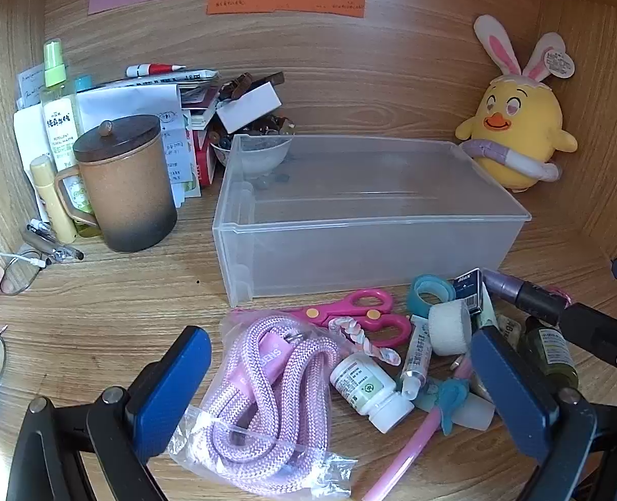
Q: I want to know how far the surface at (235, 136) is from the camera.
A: 30.4 cm.
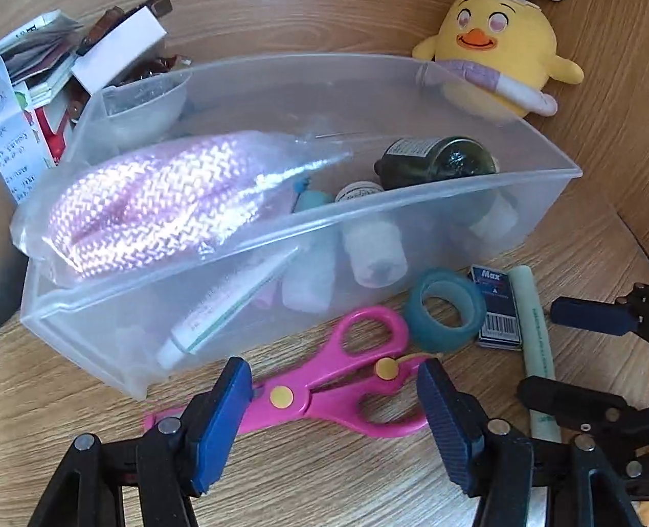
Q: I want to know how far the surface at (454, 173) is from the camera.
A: 12.6 cm.
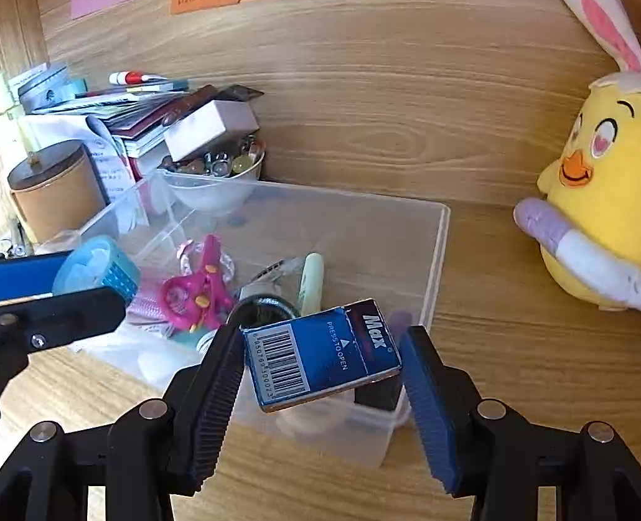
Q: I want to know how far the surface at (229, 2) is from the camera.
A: 31.9 cm.
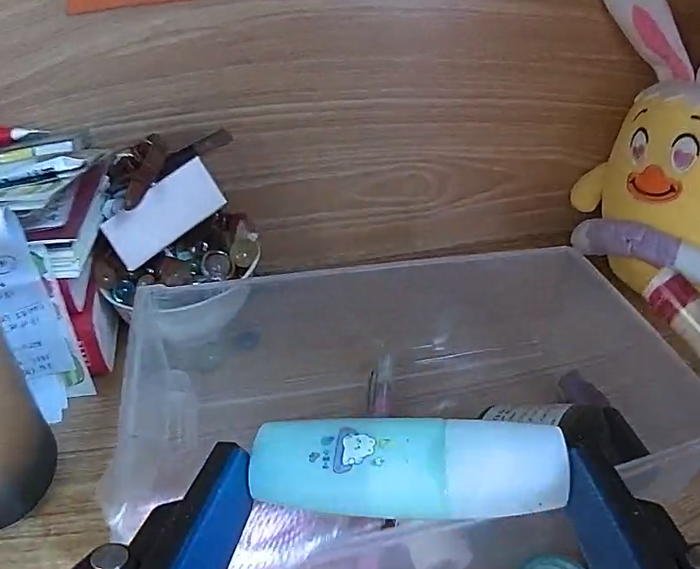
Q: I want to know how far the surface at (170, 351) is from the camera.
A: 30.1 cm.
